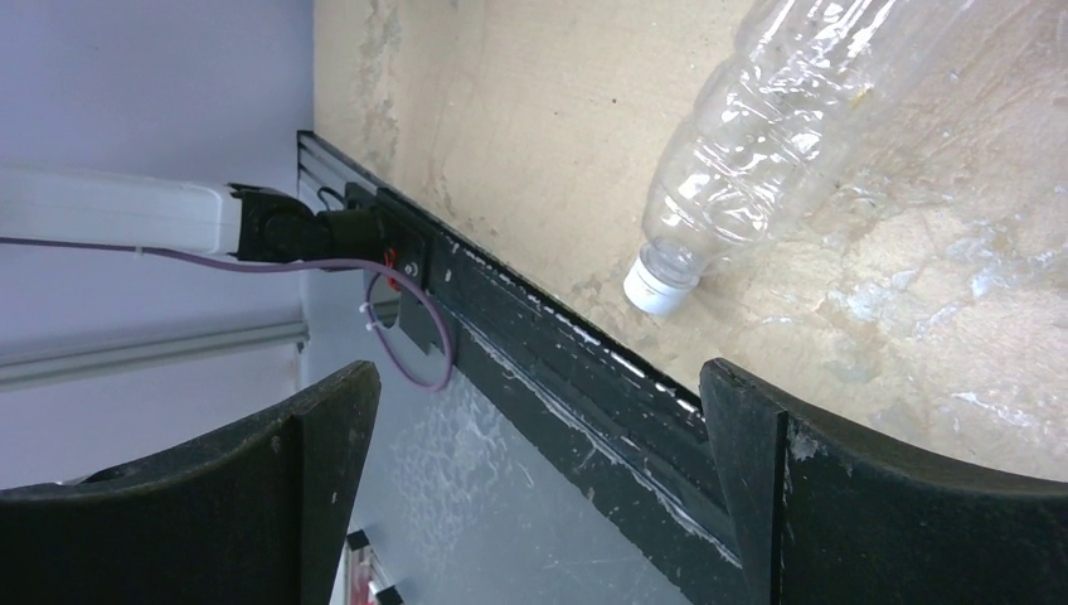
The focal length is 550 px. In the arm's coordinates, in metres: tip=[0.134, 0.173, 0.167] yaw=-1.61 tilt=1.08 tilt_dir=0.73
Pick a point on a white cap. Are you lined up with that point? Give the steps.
White cap: at (654, 296)
Where the gripper would land, going straight down: (819, 297)
Offset right in the picture ≈ -0.060 m
Offset up in the picture ≈ -0.003 m
Picture right, in the arm's axes = (cos(yaw), sin(yaw)) = (cos(-1.61), sin(-1.61)) = (-0.039, -0.999)
Picture up, in the arm's axes = (-sin(yaw), cos(yaw)) = (0.999, -0.039)
Move = offset right * picture right + offset up * picture up = -0.060 * (-0.039, -0.999) + (-0.003) * (0.999, -0.039) = (-0.001, 0.060) m
Target = tip + move = (0.134, 0.173) + (-0.001, 0.060) = (0.133, 0.233) m
Length of the move = sqrt((-0.001)^2 + 0.060^2) = 0.060 m
Lined up (within 0.02 m)? 0.060 >= 0.02, so no
